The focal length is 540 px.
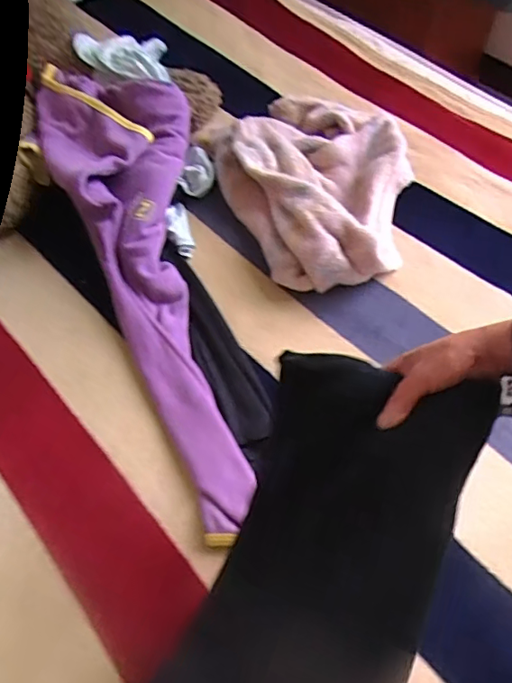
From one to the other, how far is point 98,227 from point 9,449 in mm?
347

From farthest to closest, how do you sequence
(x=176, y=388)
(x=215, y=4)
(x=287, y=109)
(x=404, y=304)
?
1. (x=215, y=4)
2. (x=287, y=109)
3. (x=404, y=304)
4. (x=176, y=388)

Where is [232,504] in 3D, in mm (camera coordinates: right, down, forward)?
(-28, 191, 638)

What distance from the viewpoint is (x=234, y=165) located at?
90.3 cm

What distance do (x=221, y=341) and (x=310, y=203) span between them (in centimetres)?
24.8

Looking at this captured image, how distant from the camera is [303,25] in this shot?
119.3 cm

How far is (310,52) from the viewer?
1.148 m

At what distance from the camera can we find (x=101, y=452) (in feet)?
2.261

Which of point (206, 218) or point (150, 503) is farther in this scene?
point (206, 218)

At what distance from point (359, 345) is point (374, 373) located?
0.264 metres

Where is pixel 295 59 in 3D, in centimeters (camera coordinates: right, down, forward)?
(8.3, -59.3, 114.4)

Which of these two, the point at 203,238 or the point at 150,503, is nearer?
the point at 150,503

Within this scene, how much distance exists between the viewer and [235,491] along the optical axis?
2.119ft

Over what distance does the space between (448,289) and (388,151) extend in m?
0.249

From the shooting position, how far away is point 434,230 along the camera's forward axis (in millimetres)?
871

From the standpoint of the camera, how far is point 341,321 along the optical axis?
0.784 m

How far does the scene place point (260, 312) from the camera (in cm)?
80.0

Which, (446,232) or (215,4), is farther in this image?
(215,4)

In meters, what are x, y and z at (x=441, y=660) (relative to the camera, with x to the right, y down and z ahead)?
(0.186, 0.321, 0.547)

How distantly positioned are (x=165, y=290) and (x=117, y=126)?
0.969 feet

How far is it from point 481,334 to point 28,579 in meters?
0.543

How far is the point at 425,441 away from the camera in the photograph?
55.8 cm

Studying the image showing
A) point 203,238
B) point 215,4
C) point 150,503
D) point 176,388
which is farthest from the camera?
point 215,4
